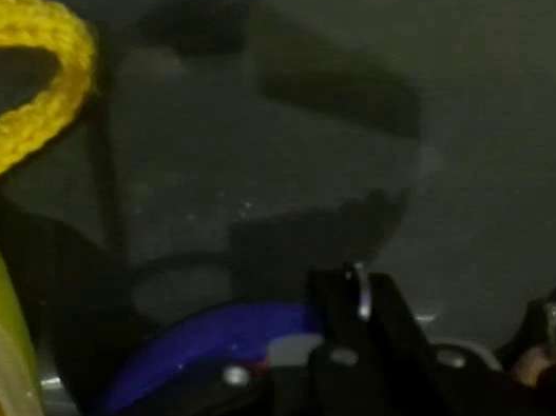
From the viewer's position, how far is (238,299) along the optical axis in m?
0.262

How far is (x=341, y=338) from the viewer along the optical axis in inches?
5.35

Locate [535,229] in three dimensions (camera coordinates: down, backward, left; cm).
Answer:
(0.8, -27.6, -8.9)

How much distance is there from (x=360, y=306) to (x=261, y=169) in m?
0.091

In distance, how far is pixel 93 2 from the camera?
7.71 inches

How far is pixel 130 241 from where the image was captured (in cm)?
23.8

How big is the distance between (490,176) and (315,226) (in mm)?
59

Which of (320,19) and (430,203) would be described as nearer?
(320,19)

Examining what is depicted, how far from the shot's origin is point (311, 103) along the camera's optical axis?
0.746 ft

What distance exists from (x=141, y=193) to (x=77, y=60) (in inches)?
2.09

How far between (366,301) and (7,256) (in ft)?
0.406

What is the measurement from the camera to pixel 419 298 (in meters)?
0.281

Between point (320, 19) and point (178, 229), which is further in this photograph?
point (178, 229)

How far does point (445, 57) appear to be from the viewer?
0.754ft

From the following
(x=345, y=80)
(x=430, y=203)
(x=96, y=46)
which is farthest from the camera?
(x=430, y=203)

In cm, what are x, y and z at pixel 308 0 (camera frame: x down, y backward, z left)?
(-5.5, -21.0, -0.8)

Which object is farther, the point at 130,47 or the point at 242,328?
the point at 242,328

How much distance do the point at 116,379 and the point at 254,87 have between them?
0.330ft

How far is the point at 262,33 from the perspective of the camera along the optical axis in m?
0.212

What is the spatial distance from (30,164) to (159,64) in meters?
0.047

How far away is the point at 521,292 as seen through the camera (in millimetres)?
292

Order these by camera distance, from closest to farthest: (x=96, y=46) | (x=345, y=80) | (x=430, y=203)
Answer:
(x=96, y=46)
(x=345, y=80)
(x=430, y=203)

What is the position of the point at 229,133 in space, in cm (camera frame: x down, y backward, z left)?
(-2.2, -22.6, 1.4)
